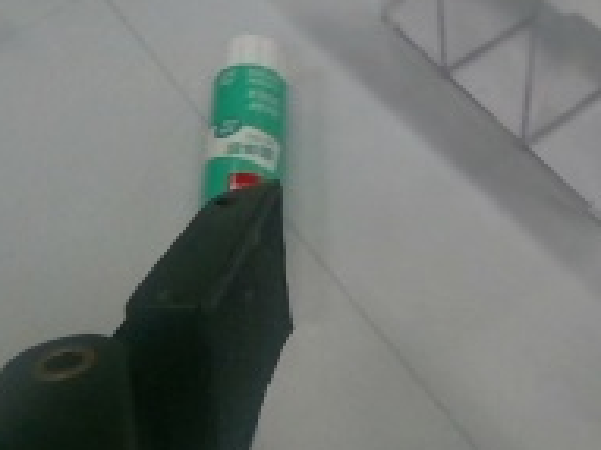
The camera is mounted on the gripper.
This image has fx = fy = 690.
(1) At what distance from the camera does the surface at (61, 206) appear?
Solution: ~24.4 centimetres
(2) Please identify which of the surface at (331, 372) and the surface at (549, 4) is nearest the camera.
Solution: the surface at (549, 4)
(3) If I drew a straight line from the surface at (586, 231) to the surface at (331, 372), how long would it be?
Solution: ~8.7 centimetres
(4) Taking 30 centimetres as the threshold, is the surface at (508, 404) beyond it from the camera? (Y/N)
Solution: N
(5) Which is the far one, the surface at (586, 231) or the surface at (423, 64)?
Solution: the surface at (423, 64)
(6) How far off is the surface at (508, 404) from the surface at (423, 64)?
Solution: ~12.5 centimetres
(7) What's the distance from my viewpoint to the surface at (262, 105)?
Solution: ~21.8 centimetres
